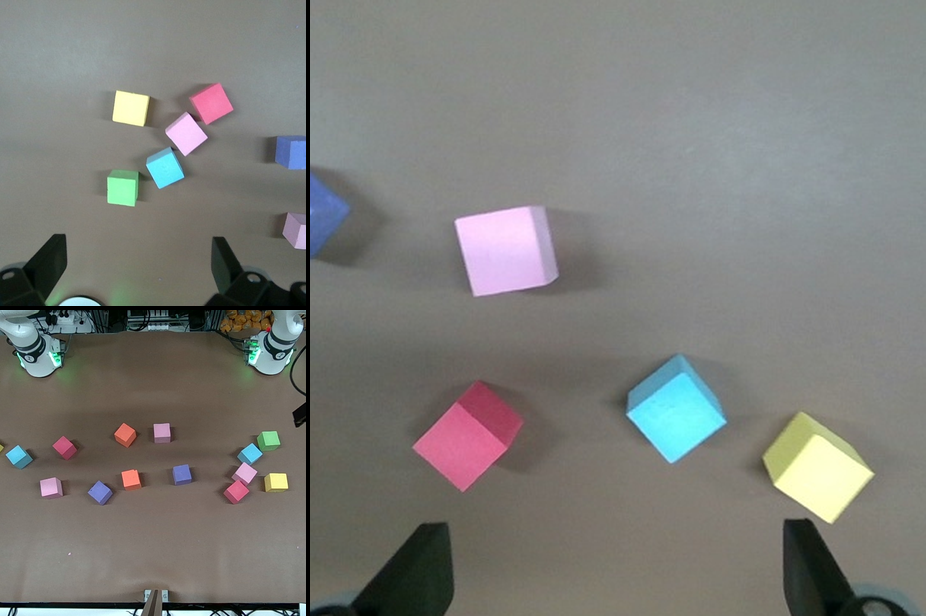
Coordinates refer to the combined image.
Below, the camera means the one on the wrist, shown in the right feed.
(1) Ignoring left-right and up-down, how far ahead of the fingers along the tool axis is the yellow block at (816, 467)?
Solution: 306 millimetres.
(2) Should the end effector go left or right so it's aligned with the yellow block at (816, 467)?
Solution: Right.
